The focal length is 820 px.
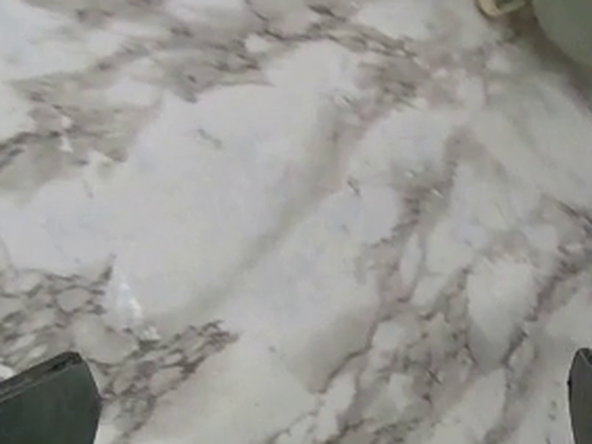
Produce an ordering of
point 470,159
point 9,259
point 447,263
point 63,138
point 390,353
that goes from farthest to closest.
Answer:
1. point 470,159
2. point 447,263
3. point 390,353
4. point 63,138
5. point 9,259

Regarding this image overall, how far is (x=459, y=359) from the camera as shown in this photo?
0.399m

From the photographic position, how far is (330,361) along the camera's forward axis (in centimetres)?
35.0

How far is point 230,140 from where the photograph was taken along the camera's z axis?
35.5 cm

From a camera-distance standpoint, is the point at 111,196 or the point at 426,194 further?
the point at 426,194

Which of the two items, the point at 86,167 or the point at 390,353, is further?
the point at 390,353

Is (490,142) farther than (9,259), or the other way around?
(490,142)

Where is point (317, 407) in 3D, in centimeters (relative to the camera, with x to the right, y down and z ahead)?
(0.9, 7.8, 33.9)

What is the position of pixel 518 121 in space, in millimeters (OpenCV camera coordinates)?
(135, -61, 492)

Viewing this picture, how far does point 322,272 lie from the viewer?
0.363m

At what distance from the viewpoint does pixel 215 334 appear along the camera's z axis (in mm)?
321

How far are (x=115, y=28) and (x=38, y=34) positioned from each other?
3.3cm

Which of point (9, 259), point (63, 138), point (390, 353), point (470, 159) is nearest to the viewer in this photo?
point (9, 259)

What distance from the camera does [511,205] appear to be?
46.3 centimetres

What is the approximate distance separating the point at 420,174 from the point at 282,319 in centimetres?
12.5

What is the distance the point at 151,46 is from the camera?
0.345 metres

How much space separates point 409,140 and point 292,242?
104 millimetres

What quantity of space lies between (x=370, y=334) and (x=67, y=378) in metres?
0.242

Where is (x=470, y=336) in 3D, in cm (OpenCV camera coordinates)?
(8.9, 5.8, 40.8)

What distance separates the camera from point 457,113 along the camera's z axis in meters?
0.458

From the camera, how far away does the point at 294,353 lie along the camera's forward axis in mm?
341

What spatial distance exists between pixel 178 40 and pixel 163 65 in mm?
16

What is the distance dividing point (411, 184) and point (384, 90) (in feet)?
0.168
